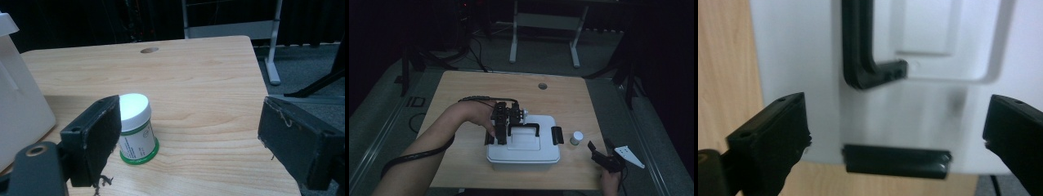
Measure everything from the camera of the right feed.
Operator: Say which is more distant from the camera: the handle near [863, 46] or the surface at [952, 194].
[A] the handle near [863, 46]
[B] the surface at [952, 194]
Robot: B
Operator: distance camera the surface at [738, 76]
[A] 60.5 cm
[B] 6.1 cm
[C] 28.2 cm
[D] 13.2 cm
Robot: C
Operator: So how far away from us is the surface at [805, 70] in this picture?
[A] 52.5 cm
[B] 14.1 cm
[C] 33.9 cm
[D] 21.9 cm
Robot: B
